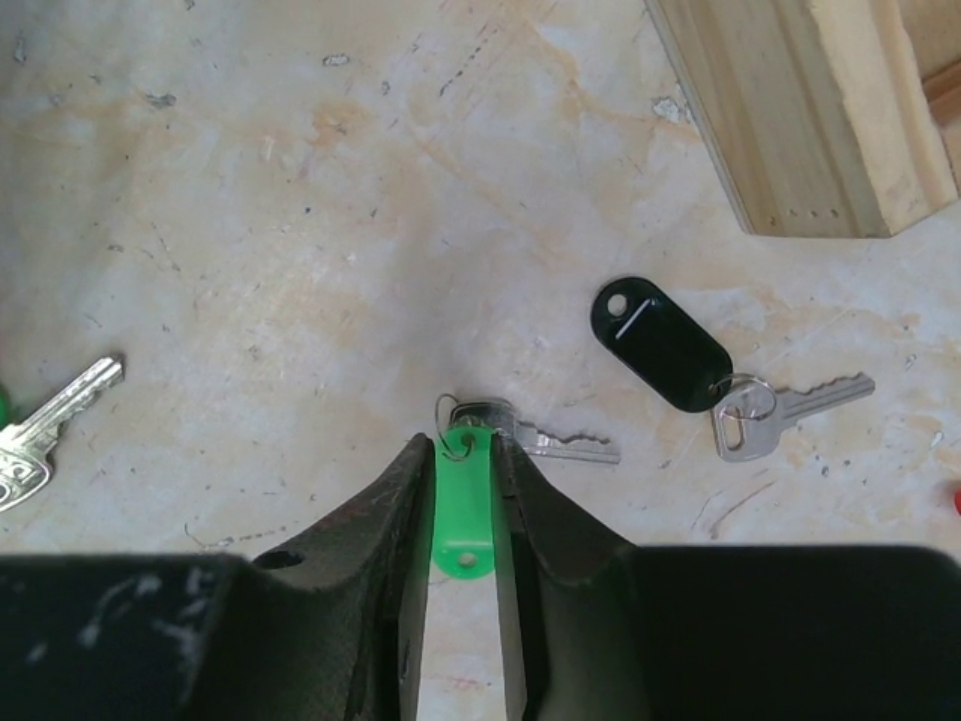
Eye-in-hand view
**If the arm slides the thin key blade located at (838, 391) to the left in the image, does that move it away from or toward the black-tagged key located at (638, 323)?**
toward

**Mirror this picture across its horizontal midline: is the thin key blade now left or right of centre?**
right

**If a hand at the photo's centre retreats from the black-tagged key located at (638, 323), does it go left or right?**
left

